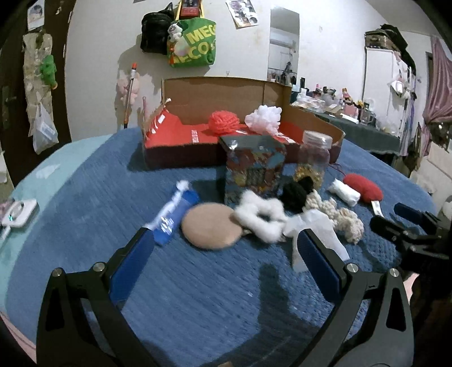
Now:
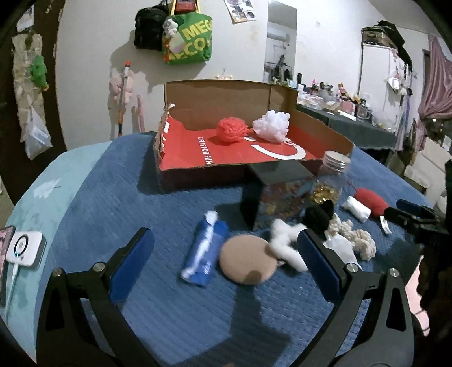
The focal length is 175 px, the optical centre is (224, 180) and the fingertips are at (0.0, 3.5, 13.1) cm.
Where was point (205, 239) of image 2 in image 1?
[171, 202]
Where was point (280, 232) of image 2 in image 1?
[248, 201]
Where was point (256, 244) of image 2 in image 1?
[221, 211]
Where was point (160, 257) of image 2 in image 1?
[127, 216]
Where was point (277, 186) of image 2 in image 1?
[243, 153]
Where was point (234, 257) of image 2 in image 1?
[197, 221]
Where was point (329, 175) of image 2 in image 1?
[310, 154]
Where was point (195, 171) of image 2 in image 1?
[177, 150]
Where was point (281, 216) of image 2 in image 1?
[253, 190]
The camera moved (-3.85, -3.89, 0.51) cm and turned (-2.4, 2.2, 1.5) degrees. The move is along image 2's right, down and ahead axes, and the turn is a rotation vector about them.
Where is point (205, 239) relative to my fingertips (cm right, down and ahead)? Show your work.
Same point in image 1: (171, 202)
Lens distortion: small
With the camera's turn undone = (171, 202) rotated by (2.4, -2.2, -1.5) degrees = (164, 196)
Shift in y = 196 - 239 = -43 px
Pixels from centre = 196 - 180 = 16 px
Depth = (focal length * move down - pixels from centre * move ahead) / shift = (175 * (-3.89) - 16 * 0.51) / (-43) = (-680.75 - 8.16) / (-43) = -688.91 / (-43) = 16.0 cm
Right of the camera ~ -1.8 cm
Down from the camera ~ 5.7 cm
From the fingertips = (right, down, depth) - fingertips = (-1.8, 5.7, 16.0) - (0.0, 3.5, 13.1) = (-1.8, 2.2, 2.9) cm
Would closing now pinch that exact spot? no
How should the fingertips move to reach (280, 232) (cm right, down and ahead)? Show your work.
Same point in image 1: (248, 201)
Lens distortion: too large to triangulate
Estimated depth ~ 16.3 cm
Right of the camera ~ 5.6 cm
Down from the camera ~ 5.2 cm
From the fingertips = (right, down, depth) - fingertips = (5.6, 5.2, 16.3) - (0.0, 3.5, 13.1) = (5.6, 1.7, 3.2) cm
Would closing now pinch that exact spot? no
